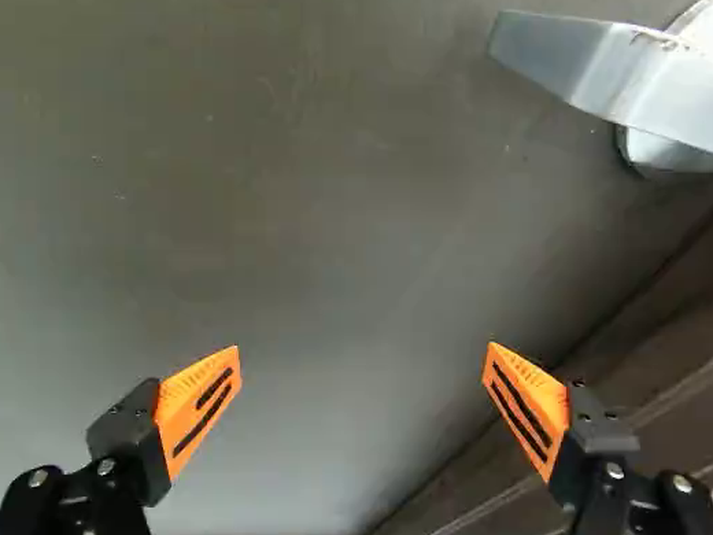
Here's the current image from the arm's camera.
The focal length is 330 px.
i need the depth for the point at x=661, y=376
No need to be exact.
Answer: 20 cm
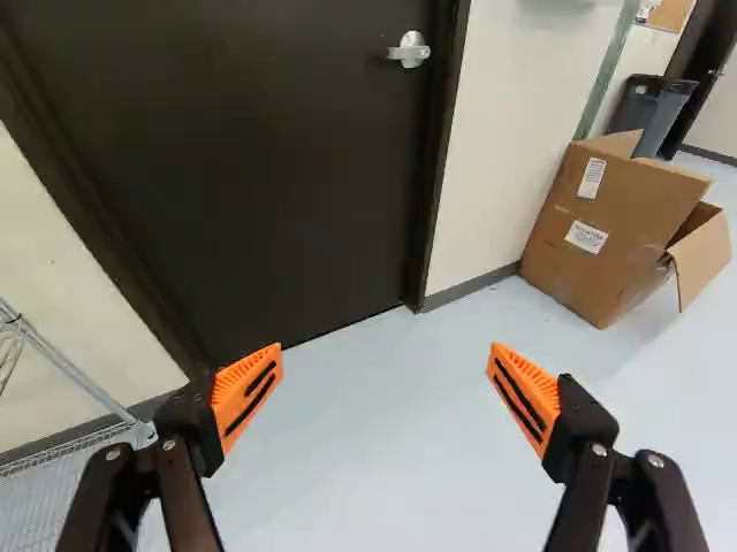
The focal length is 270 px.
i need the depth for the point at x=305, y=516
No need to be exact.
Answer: 73 cm
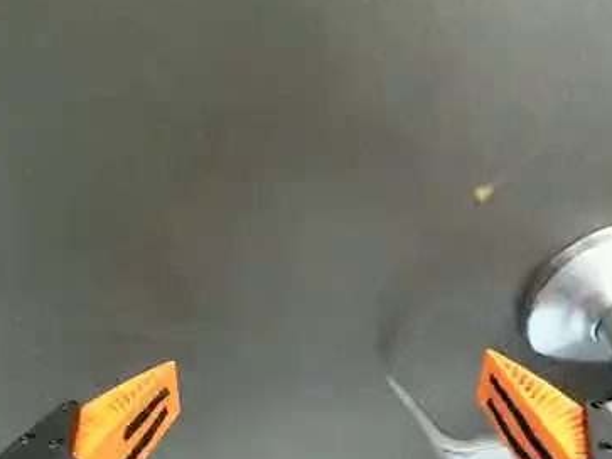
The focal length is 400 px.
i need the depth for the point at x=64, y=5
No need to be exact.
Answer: 14 cm
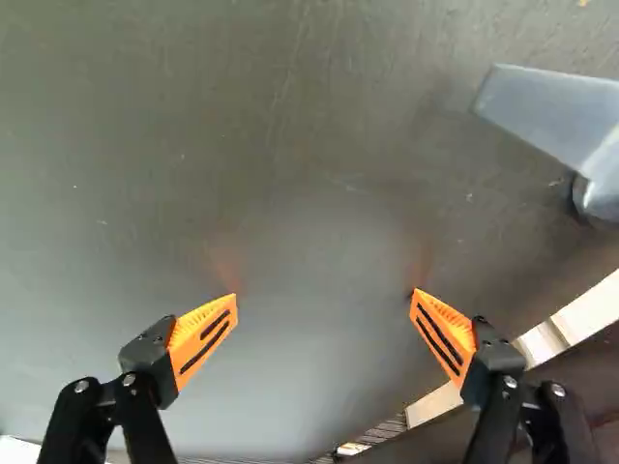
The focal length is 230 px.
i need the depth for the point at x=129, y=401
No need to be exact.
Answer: 9 cm
